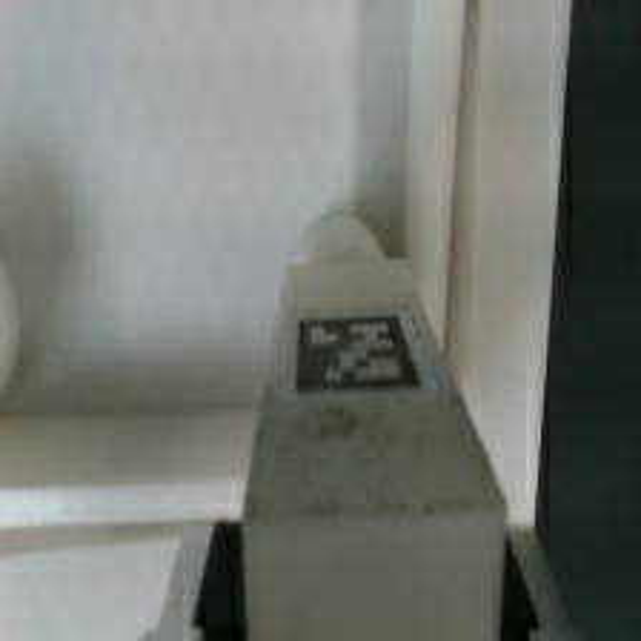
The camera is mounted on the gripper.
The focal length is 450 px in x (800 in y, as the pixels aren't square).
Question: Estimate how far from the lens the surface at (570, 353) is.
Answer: 147 millimetres

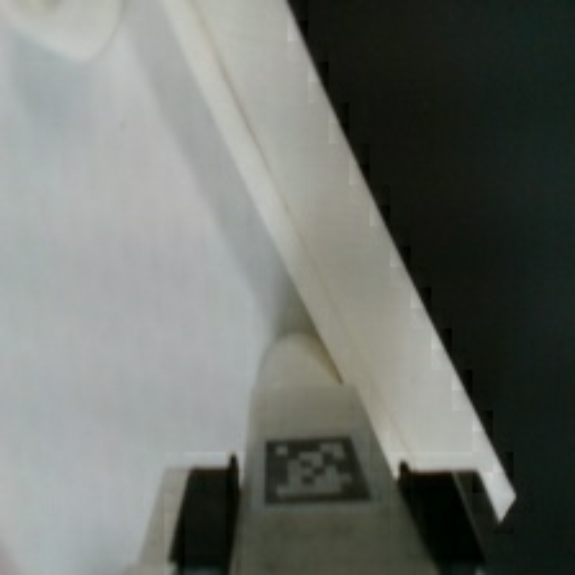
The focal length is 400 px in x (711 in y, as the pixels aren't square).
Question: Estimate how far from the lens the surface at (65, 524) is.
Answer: 153 millimetres

